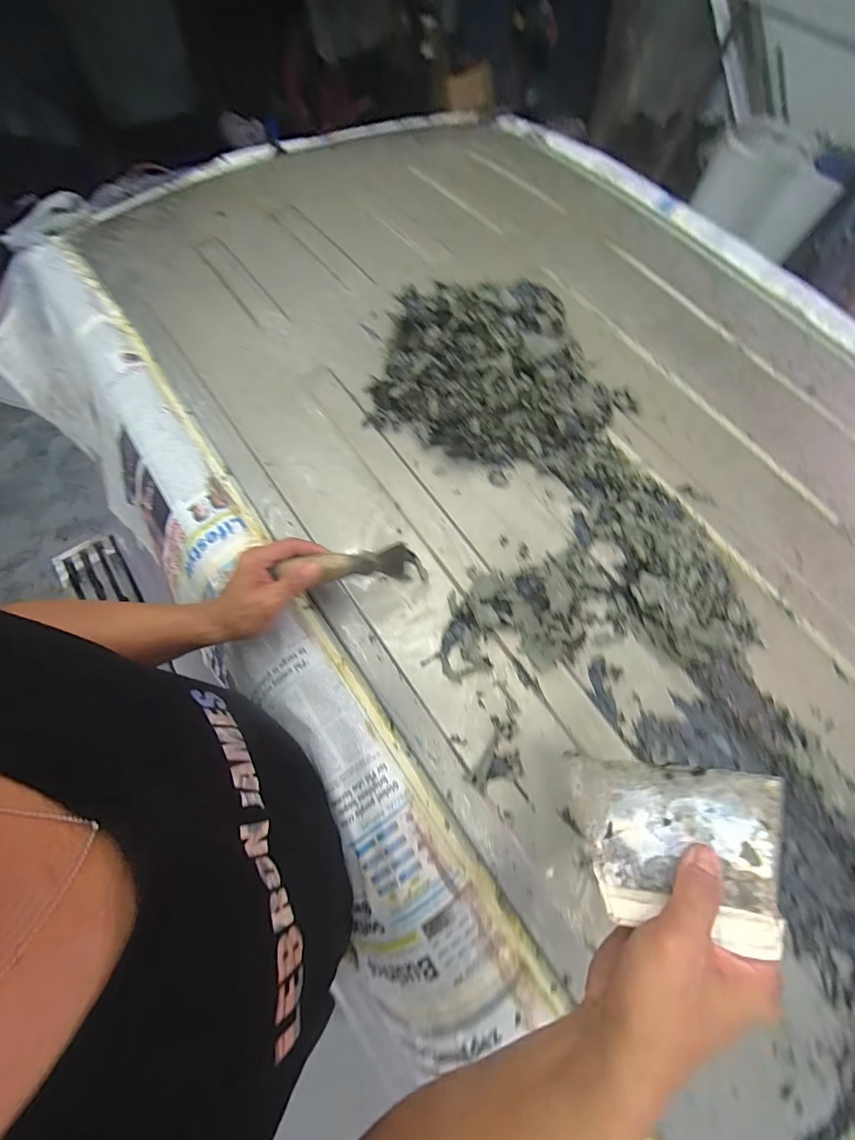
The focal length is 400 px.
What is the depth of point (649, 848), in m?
0.271
